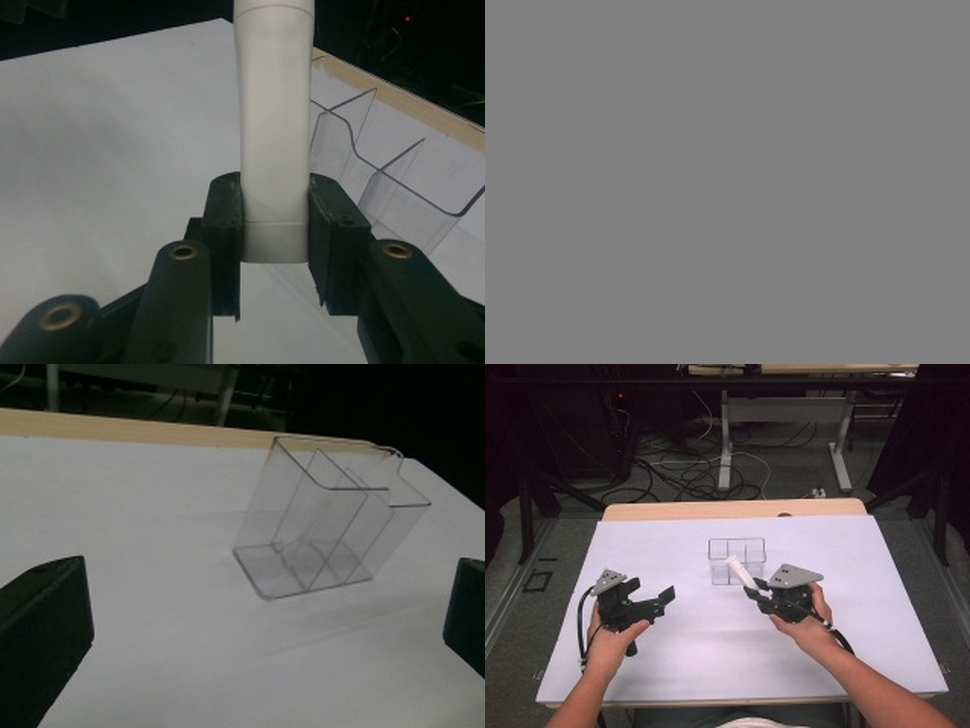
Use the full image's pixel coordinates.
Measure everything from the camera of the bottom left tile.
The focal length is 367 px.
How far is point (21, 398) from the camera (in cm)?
163.3
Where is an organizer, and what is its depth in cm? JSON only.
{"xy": [326, 522], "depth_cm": 23.5}
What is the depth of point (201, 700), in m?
0.205
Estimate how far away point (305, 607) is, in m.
0.286
